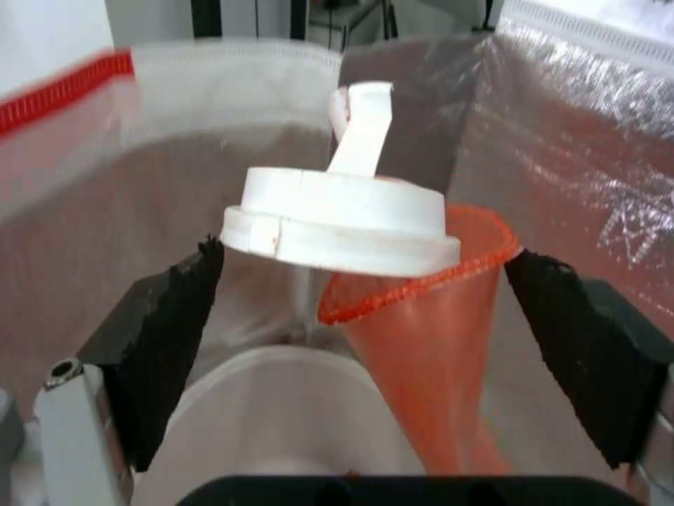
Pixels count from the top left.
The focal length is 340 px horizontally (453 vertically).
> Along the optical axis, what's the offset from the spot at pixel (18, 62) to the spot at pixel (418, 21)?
The range offset of the spot at pixel (418, 21) beyond the spot at pixel (18, 62) is 173.2 cm.
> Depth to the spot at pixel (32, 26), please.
The range from the camera to the spot at pixel (32, 26) is 58.5 cm.
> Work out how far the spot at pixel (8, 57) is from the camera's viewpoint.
The camera sees the spot at pixel (8, 57) at a depth of 62.6 cm.
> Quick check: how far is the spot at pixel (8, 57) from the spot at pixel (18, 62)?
Taking depth into account, the spot at pixel (8, 57) and the spot at pixel (18, 62) are 2.0 cm apart.
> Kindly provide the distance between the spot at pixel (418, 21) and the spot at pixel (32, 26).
The segment joining the spot at pixel (418, 21) and the spot at pixel (32, 26) has a length of 227.3 cm.
